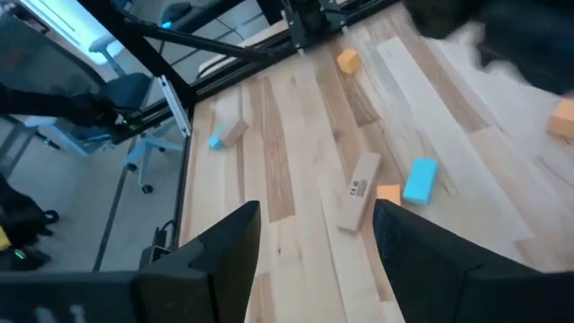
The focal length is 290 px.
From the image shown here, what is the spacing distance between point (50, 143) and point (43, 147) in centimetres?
23.3

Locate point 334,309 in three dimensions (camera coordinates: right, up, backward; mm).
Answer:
(54, -177, -353)

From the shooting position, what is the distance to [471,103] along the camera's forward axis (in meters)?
0.42

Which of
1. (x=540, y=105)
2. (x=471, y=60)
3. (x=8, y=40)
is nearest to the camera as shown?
(x=540, y=105)

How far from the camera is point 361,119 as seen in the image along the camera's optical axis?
0.49 m

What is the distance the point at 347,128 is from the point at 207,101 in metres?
0.41

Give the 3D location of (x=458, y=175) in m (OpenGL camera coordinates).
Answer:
(0.218, -0.014, -0.373)

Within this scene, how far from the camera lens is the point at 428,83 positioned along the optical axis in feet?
1.55

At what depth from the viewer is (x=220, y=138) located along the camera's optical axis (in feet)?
1.98

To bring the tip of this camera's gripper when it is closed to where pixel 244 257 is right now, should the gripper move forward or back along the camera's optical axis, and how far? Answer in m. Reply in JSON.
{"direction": "back", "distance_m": 0.026}

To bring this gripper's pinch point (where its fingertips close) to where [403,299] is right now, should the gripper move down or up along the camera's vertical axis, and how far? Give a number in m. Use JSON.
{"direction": "down", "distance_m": 0.021}

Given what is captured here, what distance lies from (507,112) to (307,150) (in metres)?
0.29

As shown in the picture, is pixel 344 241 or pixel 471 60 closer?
pixel 344 241

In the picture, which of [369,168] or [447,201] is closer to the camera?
[447,201]

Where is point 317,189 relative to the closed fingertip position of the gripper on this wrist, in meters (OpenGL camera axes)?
(0.031, -0.021, -0.348)

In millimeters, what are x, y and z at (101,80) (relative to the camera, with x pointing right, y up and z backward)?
(-1368, 609, -2080)

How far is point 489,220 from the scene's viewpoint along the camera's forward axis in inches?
13.02

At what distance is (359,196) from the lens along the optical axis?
1.327 feet

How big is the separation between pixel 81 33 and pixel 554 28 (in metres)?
4.98

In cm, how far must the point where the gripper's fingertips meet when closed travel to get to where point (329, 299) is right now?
29.6

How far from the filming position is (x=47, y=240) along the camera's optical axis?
2.40m

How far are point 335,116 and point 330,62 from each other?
158mm

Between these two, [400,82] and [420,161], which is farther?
[400,82]

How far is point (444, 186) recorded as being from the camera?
0.37 m

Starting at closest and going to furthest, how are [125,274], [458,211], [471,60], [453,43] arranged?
[125,274] < [458,211] < [471,60] < [453,43]

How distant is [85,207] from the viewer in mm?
2424

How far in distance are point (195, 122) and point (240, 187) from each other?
0.28 meters
